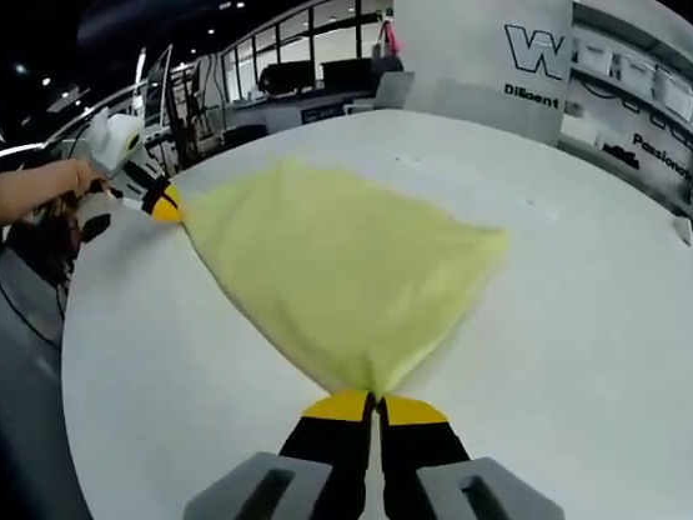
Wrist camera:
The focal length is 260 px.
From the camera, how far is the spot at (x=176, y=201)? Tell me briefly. Around 31.3 cm.
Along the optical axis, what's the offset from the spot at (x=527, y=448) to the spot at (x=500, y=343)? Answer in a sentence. The spot at (x=500, y=343) is farther by 5.8 cm.
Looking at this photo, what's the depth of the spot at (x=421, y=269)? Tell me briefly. Depth: 19.6 cm.
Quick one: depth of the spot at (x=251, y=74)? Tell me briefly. Somewhere near 418.1 cm.
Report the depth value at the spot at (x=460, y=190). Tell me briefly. Close to 32.7 cm.
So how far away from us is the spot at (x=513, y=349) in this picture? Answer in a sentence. It's 14.4 cm away.
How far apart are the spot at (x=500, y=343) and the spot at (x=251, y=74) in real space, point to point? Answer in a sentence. That's roughly 597.7 cm.
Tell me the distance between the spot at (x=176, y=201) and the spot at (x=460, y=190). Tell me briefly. 39.6 cm
